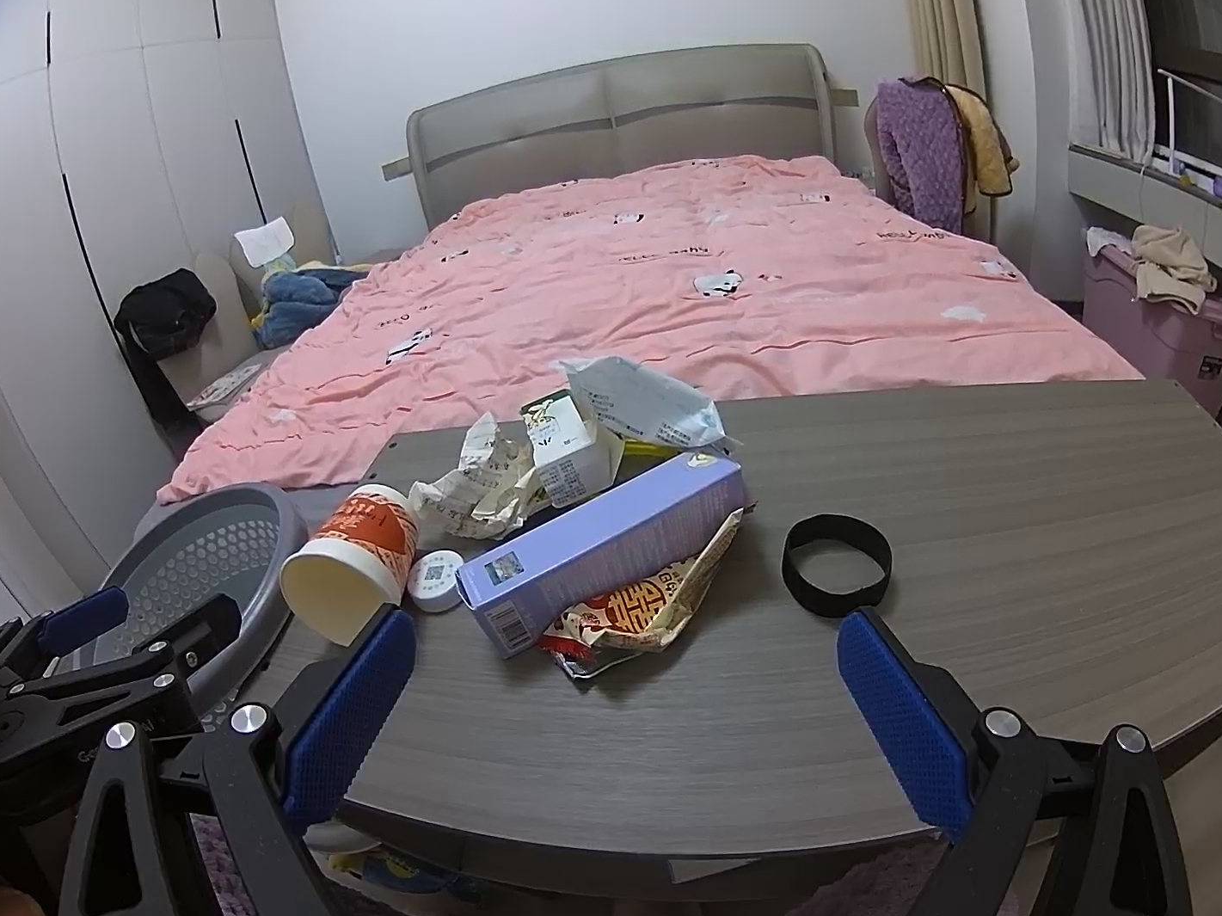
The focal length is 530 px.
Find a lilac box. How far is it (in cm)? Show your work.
Pixel: (602, 549)
Edges: (585, 502), (627, 585)
Size in the image = sqrt((627 - 585)**2 + (585 - 502)**2) = 93 px
True size ~ 4.6 cm
Depth = focal length * true size / size in the image = 530 * 4.6 / 93 = 26.2 cm
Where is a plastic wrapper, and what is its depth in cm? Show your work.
Pixel: (653, 402)
Edges: (563, 371), (734, 445)
Size in the image = sqrt((734 - 563)**2 + (445 - 371)**2) = 186 px
True size ~ 10.2 cm
Depth = focal length * true size / size in the image = 530 * 10.2 / 186 = 29.1 cm
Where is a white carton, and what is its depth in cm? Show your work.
Pixel: (568, 445)
Edges: (534, 460), (607, 430)
Size in the image = sqrt((607 - 534)**2 + (460 - 430)**2) = 79 px
True size ~ 4.6 cm
Depth = focal length * true size / size in the image = 530 * 4.6 / 79 = 30.9 cm
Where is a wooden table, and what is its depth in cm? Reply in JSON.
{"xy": [1015, 488], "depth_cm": 27.0}
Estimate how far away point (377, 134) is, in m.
2.061
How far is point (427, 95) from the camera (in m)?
1.938
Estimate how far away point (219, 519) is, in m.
0.395
